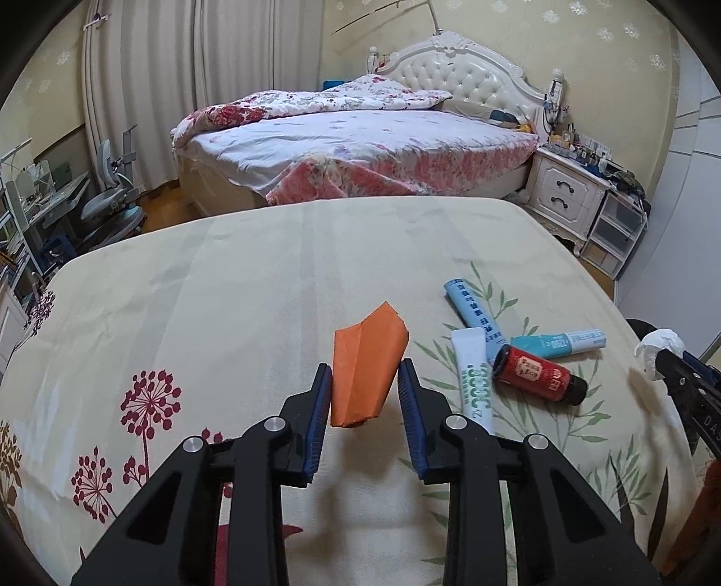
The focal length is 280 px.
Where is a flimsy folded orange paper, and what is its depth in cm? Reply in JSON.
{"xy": [367, 372], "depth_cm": 11.4}
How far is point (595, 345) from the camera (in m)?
0.164
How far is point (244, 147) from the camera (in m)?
0.644
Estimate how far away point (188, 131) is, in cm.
92.3
